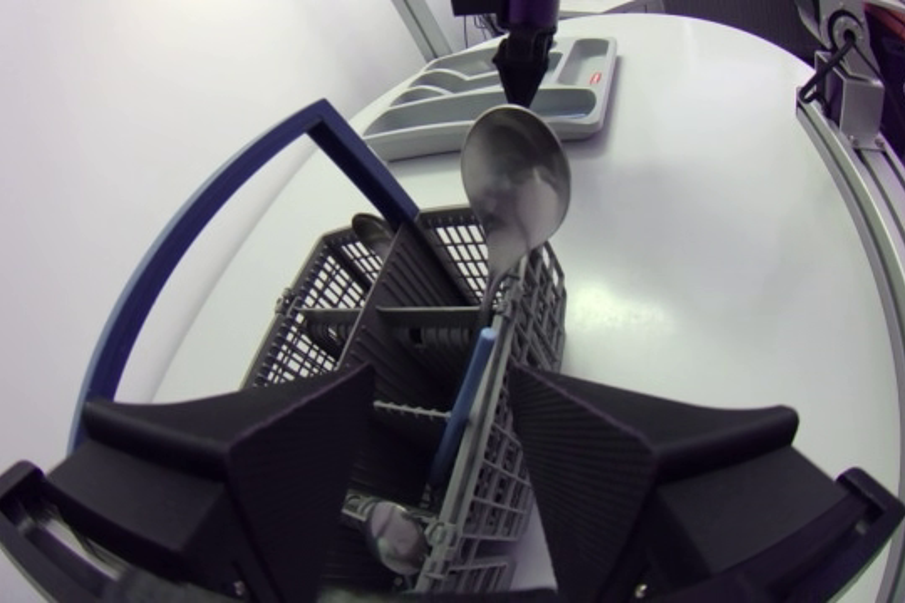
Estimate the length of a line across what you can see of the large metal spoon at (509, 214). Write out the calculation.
Physical span ≈ 3.2 cm
Edges: (478, 218), (566, 208)
Span in the image = √((566 − 478)² + (218 − 208)²) = 89 px
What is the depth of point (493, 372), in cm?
14.1
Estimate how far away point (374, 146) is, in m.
0.536
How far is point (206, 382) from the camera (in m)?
0.432
